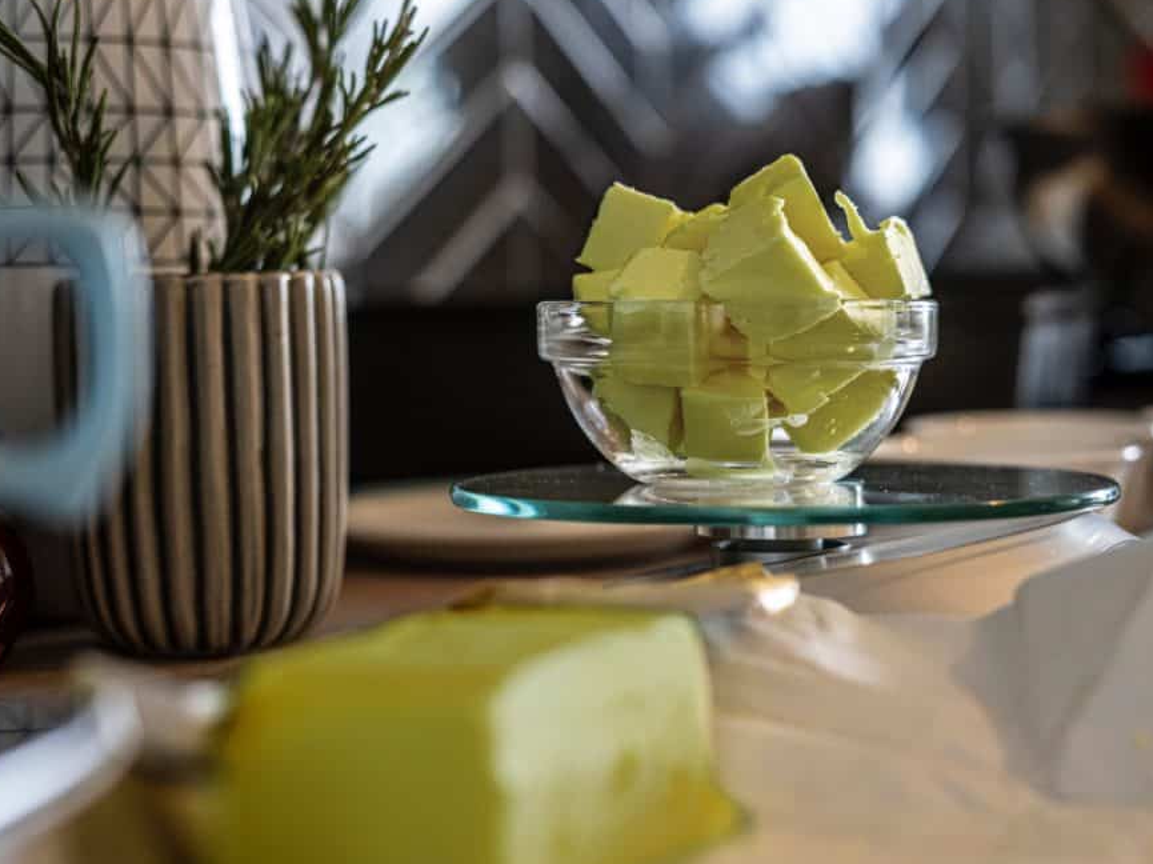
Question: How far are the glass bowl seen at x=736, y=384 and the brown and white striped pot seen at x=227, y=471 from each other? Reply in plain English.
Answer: Somewhere around 125 millimeters.

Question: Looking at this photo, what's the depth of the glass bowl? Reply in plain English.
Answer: Maybe 603 millimeters.

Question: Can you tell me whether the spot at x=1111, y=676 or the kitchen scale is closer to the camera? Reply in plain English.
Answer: The spot at x=1111, y=676 is the nearer one.

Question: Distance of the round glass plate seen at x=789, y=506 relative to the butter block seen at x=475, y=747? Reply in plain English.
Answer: Approximately 156 millimeters.

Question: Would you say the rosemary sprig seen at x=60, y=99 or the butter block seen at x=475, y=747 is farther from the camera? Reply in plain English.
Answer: The rosemary sprig is the farther one.

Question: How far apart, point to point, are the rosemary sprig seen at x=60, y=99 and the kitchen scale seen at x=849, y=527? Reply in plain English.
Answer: Around 215 millimeters, point to point.

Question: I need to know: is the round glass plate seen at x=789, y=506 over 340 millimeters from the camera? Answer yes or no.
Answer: Yes

